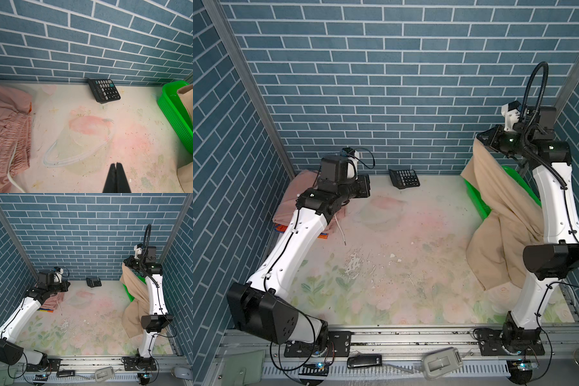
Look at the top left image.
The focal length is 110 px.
Depth order question: does the spot at pixel (52, 90) come after the spot at pixel (92, 24) going away from the camera? True or false?
=> True.
What is the depth value of the basket at (174, 115)?
=> 18.1 inches.
Work out how far the spot at pixel (47, 86) is from the camera's viewpoint.
=> 19.2 inches.
What distance separates the spot at pixel (121, 25) from the camera?
=> 14.0 inches.
